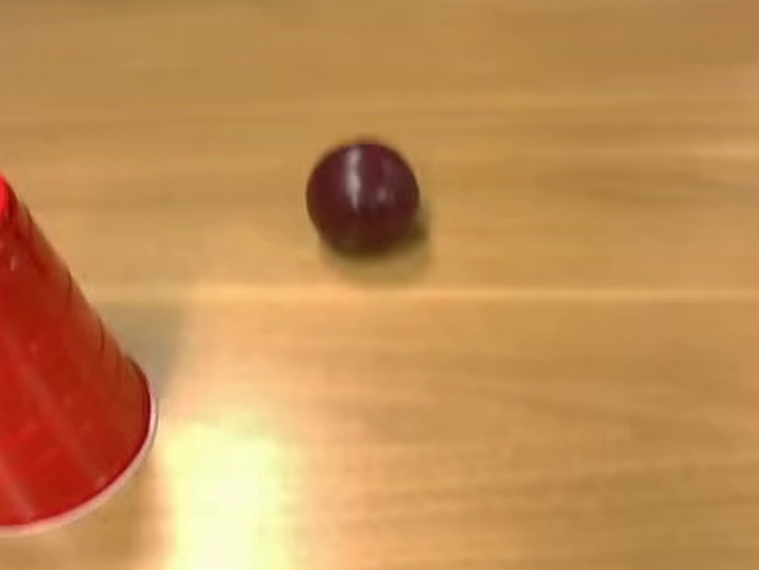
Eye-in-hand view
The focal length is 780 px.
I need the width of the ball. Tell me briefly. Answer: Somewhere near 5.2 cm.
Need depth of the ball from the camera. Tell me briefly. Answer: Estimated at 34.4 cm.
